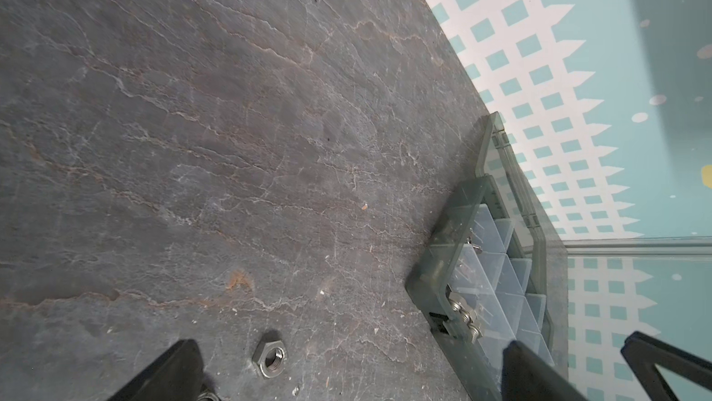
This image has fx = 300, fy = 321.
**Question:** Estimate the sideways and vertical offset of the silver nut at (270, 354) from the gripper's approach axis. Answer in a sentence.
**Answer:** It's 54 mm to the left and 112 mm down in the gripper's frame.

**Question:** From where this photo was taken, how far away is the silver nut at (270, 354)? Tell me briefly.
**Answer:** Approximately 219 mm.

